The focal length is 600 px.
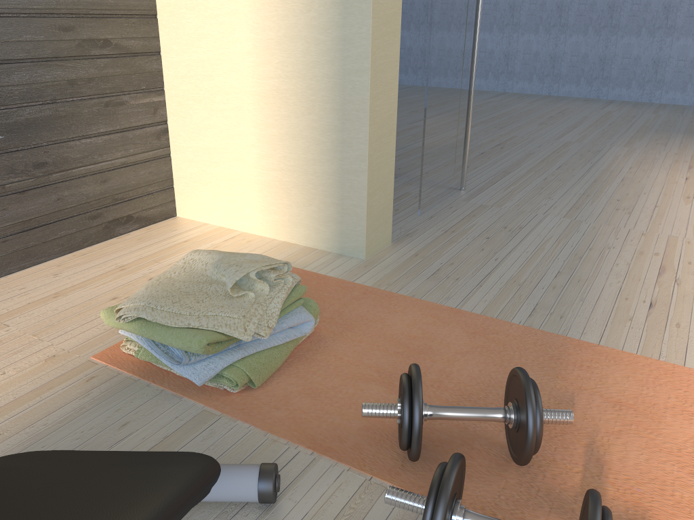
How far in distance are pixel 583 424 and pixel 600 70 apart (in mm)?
5892

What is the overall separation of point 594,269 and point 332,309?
3.01ft

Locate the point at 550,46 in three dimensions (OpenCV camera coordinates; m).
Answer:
(2.16, -2.27, 6.38)

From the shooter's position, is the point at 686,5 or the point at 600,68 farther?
the point at 600,68

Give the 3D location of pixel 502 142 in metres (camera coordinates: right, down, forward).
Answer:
(1.04, -0.79, 4.01)

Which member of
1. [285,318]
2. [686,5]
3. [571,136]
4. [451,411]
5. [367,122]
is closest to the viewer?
[451,411]

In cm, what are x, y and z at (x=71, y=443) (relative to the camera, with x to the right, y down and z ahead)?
(-53, 35, 115)

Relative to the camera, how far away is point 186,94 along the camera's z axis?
7.28 feet

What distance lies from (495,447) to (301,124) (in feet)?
4.10

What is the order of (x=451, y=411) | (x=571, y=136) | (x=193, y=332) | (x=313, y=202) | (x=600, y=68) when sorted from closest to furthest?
(x=451, y=411) → (x=193, y=332) → (x=313, y=202) → (x=571, y=136) → (x=600, y=68)

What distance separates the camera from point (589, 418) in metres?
1.25

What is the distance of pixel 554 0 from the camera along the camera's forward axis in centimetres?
622

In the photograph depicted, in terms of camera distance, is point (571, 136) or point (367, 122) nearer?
point (367, 122)

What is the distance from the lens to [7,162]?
1.81m

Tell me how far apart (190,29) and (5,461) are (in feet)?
5.48

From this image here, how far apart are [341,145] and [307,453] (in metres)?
1.10

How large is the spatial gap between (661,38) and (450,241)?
16.3ft

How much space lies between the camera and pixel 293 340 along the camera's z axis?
4.72 feet

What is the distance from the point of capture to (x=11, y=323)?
159 centimetres

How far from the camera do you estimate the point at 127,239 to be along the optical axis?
2198mm

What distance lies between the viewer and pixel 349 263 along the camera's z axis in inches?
79.4

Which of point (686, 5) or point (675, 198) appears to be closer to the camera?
point (675, 198)

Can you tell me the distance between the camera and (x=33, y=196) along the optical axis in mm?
1902
